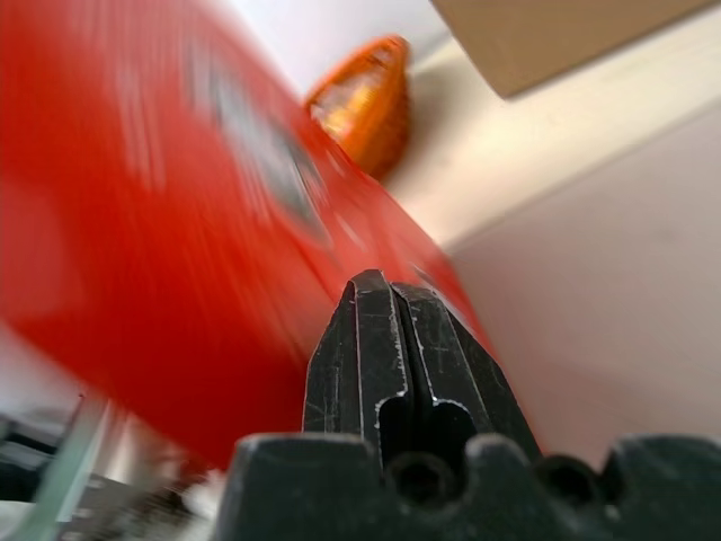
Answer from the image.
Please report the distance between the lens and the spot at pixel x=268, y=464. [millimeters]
52

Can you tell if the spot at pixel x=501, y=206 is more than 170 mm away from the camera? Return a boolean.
true

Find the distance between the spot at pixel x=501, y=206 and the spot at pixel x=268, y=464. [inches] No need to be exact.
10

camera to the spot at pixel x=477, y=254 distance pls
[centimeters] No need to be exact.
27

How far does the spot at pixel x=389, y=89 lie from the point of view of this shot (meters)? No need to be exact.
0.39

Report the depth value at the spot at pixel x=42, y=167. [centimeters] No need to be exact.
10

